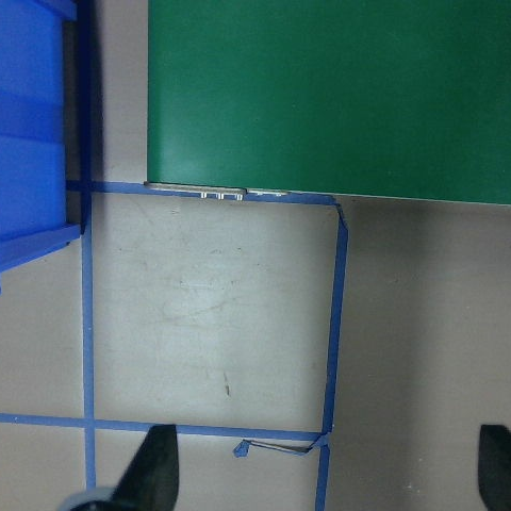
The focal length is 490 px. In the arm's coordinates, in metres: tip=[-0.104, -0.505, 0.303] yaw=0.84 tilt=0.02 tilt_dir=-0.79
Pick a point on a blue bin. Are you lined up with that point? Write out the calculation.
Blue bin: pixel (11, 91)
Going straight down, the gripper lands at: (310, 273)
Error right in the image ≈ -0.215 m
Error up in the image ≈ 0.154 m
Image right, in the arm's axes = (cos(yaw), sin(yaw)) = (cos(0.84), sin(0.84)) = (0.667, 0.745)
Image up, in the arm's axes = (-sin(yaw), cos(yaw)) = (-0.745, 0.667)
Move = error right × image right + error up × image up = -0.215 × (0.667, 0.745) + 0.154 × (-0.745, 0.667) = (-0.258, -0.057) m
New position = tip + move = (-0.104, -0.505) + (-0.258, -0.057) = (-0.362, -0.562) m
Distance to move = √((-0.258)² + (-0.057)²) = 0.264 m
Lined up (within 0.02 m)? 0.264 ≥ 0.02, so no
